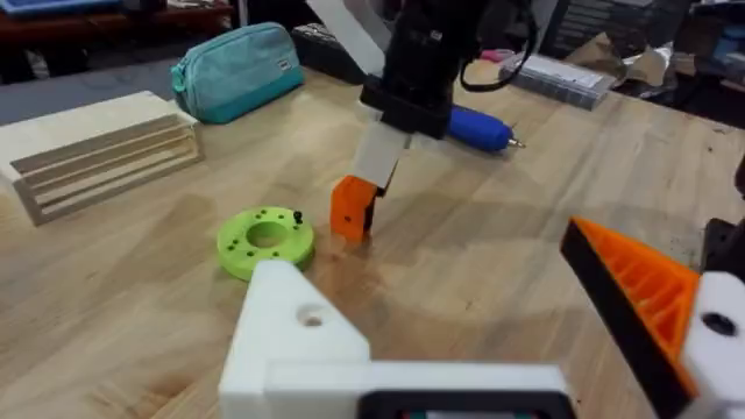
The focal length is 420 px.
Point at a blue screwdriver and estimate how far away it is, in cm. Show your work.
Pixel: (477, 128)
Opposite edges: (481, 149), (492, 117)
Span in pixels = √((492 − 481)² + (149 − 117)²) = 34 px
True span ≈ 4.5 cm
Depth = focal length × true span / span in pixels = 420 × 4.5 / 34 = 55.6 cm
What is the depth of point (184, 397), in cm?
28.6
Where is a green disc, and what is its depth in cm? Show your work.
Pixel: (262, 234)
Opposite edges: (218, 251), (312, 230)
Span in pixels = √((312 − 218)² + (251 − 230)²) = 96 px
True span ≈ 8.6 cm
Depth = focal length × true span / span in pixels = 420 × 8.6 / 96 = 37.6 cm
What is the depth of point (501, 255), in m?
0.433
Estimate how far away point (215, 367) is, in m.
0.305
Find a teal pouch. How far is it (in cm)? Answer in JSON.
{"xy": [239, 70], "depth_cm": 60.2}
